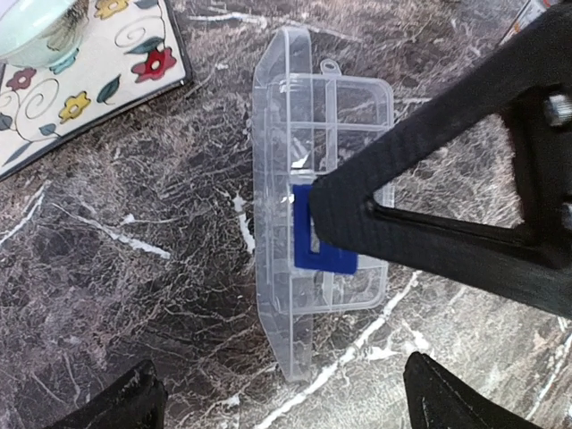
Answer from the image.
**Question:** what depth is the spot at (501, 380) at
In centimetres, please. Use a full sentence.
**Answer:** The spot at (501, 380) lies at roughly 16.3 centimetres from the camera.

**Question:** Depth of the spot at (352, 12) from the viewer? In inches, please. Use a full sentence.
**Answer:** The distance between the lens and the spot at (352, 12) is 9.9 inches.

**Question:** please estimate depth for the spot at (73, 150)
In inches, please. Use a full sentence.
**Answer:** Measured from the camera, the spot at (73, 150) is 8.4 inches away.

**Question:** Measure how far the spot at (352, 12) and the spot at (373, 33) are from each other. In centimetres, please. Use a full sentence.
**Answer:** From the spot at (352, 12) to the spot at (373, 33) it is 3.4 centimetres.

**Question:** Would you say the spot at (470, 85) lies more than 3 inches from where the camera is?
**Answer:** no

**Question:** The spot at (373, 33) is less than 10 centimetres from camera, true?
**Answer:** no

